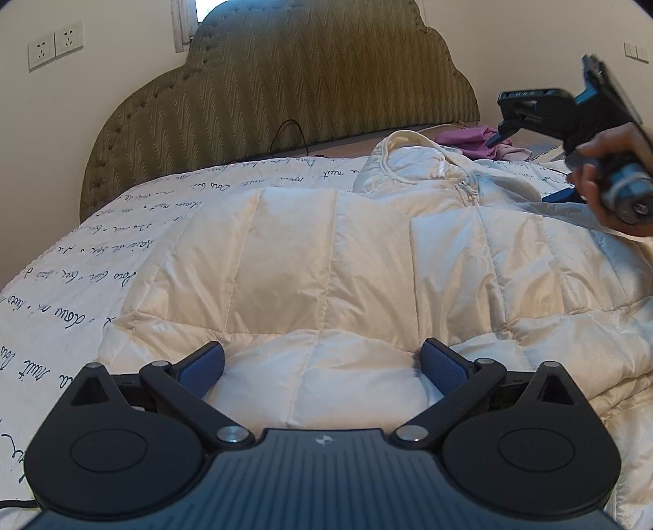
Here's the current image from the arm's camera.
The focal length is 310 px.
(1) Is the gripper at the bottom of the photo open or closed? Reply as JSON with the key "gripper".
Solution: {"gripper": "open"}
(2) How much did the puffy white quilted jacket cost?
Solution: The photo doesn't show a price, so I can't tell what it cost.
(3) Let me know the depth of the green padded headboard at (286,90). [m] Reply in plain English.
Solution: Close to 0.856 metres.
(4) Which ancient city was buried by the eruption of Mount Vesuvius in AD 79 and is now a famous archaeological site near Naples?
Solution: The city was Pompeii.
(5) the depth at pixel (159,105)? [m] Reply in plain English.
Solution: Roughly 0.649 metres from the viewpoint.
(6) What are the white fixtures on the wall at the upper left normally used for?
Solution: They are power outlets, used for plugging in electrical devices.
(7) Tell me the distance from the viewpoint to pixel (381,11). [m] Reply in plain English.
Solution: Approximately 0.929 metres.
(8) Say the depth of pixel (438,131). [m] Reply in plain English.
Solution: Looks like 1.216 metres.
